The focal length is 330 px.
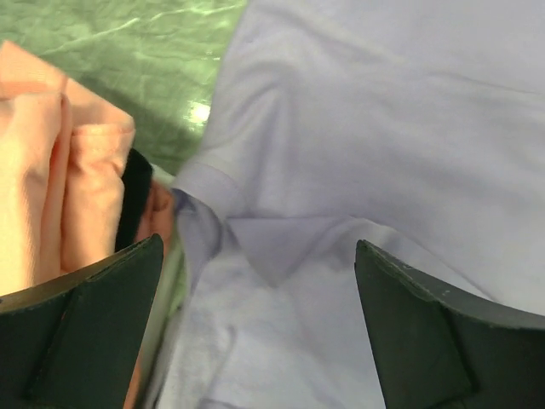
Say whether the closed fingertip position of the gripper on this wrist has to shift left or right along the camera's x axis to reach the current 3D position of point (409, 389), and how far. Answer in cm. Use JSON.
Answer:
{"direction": "right", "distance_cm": 4.4}

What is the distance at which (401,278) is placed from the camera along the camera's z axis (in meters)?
0.098

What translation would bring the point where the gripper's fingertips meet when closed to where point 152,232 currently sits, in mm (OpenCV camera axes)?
(-60, -4, 33)

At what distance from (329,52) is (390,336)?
0.163 m

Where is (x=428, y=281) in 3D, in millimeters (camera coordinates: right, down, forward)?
(45, 22, 95)

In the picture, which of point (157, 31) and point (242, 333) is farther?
point (242, 333)

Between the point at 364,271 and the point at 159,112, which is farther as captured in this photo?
the point at 159,112

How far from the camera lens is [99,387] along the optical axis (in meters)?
0.096

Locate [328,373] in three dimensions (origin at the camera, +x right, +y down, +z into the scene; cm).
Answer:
(4.0, 11.6, 23.1)

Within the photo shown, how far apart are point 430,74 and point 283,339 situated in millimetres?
193

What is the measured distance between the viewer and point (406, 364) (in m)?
0.092

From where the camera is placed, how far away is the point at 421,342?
0.083 metres

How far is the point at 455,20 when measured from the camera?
19.1 cm

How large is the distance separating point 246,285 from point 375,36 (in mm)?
175

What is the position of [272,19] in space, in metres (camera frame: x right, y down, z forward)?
(0.001, -0.112, 0.198)

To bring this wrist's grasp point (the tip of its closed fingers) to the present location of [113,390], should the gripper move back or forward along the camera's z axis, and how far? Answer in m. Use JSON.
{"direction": "back", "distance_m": 0.045}

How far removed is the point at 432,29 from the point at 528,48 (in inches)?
2.19

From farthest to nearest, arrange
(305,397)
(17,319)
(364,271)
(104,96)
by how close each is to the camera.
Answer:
(305,397), (104,96), (364,271), (17,319)

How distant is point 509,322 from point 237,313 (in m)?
0.188

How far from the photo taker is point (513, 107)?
19.5 cm

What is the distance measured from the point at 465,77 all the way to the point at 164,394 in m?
0.293

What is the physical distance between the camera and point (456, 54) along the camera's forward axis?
0.634 feet

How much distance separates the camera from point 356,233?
21.4 centimetres

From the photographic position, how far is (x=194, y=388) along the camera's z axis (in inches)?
9.47

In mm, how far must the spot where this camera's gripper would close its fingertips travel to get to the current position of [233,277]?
84

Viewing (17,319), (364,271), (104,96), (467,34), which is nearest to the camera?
(17,319)

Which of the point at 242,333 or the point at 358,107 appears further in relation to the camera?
the point at 242,333
